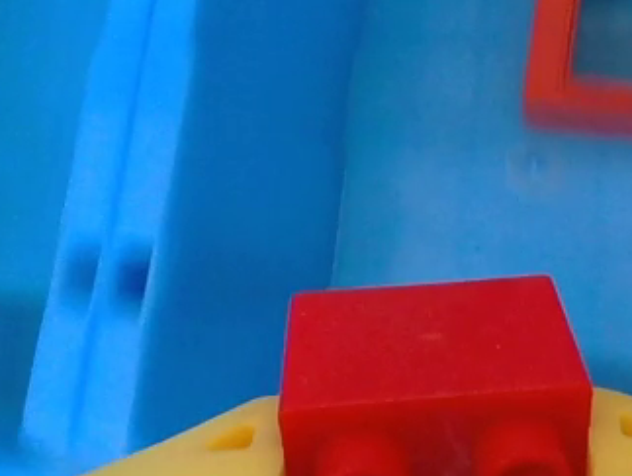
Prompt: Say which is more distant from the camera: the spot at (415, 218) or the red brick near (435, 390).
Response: The spot at (415, 218).

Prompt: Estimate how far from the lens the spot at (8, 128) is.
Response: 29.6 centimetres.

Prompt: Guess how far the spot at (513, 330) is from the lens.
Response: 7.9 centimetres.

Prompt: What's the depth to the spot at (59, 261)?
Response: 15.7 centimetres.

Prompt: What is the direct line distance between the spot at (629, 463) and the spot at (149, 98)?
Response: 11.5 centimetres.

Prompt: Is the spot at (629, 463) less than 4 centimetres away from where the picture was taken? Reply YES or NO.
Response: NO.

